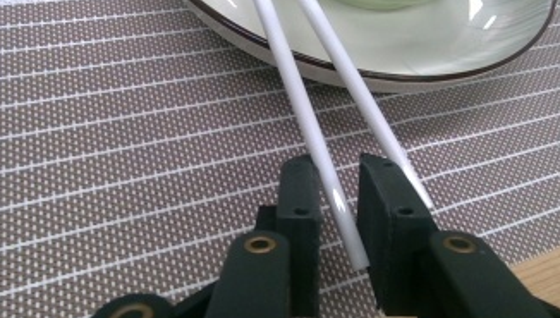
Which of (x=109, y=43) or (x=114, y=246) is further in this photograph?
(x=109, y=43)

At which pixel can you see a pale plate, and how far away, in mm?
(485, 45), 153 mm

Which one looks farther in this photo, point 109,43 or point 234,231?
point 109,43

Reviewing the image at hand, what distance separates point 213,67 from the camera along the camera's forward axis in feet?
0.491

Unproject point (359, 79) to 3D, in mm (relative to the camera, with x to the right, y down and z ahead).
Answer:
(20, -20, 93)

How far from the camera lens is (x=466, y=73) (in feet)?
0.395

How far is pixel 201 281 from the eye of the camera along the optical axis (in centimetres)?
11.1

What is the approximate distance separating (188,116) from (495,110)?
0.129 meters

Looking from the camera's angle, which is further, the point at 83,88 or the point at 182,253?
the point at 83,88

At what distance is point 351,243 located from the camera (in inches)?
3.39

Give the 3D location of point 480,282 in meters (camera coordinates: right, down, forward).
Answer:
(0.033, 0.020, 0.059)

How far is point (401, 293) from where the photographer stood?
0.249 feet

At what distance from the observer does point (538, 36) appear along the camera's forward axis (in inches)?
5.36

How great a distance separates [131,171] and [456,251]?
101mm

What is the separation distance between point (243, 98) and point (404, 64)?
0.222 ft

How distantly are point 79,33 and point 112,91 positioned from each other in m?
0.032

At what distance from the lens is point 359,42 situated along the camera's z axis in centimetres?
15.6

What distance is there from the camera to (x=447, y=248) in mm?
67

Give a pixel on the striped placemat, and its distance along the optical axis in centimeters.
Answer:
(62,131), 12.9 centimeters
